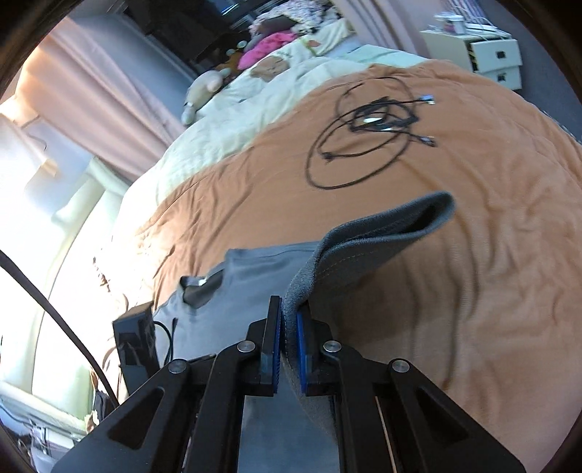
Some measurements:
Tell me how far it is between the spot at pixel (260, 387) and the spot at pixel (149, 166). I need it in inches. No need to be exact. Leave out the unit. 65
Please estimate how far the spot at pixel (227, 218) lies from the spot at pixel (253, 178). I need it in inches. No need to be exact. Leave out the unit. 4
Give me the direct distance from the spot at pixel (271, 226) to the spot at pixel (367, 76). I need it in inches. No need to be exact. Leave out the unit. 17
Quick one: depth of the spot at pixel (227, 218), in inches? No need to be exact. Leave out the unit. 19
